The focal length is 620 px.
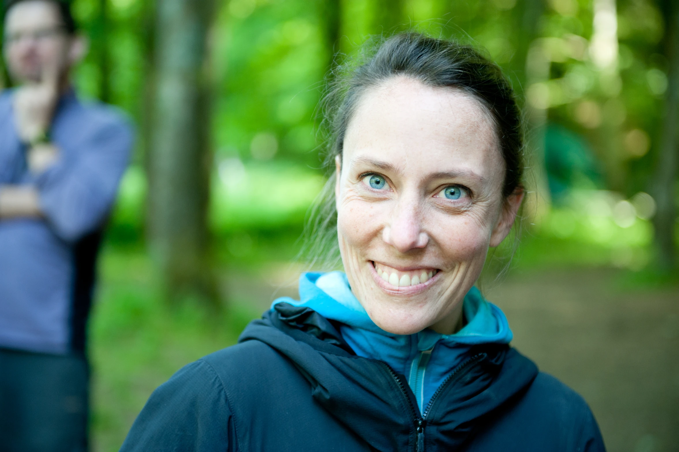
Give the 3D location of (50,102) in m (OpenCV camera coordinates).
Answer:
(-1.47, -0.63, 3.13)

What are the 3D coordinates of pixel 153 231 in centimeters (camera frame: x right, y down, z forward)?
(-238, 6, 793)

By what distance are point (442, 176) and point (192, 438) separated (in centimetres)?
90

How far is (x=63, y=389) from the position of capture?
2.90 meters

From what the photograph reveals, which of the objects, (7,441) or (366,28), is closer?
(7,441)

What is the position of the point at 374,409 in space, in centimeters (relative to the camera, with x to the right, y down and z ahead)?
(9, 46, 154)

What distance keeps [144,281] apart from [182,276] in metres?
2.75

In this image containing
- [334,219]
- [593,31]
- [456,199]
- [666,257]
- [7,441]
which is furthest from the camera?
[593,31]

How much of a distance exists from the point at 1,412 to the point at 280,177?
70.6 ft

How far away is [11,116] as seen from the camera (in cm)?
320

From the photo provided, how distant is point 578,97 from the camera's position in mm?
23438

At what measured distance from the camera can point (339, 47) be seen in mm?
11922

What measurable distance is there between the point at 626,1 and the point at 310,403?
18.9 m

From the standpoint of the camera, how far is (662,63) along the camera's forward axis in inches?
661

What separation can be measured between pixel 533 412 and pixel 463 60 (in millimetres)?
1023

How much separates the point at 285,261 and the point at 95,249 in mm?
10158

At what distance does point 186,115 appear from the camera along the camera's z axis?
7227 mm

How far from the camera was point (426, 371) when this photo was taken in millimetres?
1723

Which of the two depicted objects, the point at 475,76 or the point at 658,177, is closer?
the point at 475,76

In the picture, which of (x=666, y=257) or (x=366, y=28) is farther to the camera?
(x=366, y=28)

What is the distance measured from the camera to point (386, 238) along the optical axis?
5.32ft

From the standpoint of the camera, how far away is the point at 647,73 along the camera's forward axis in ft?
67.1

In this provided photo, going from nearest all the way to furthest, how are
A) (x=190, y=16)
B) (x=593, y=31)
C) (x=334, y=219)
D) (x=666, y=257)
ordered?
(x=334, y=219) → (x=190, y=16) → (x=666, y=257) → (x=593, y=31)
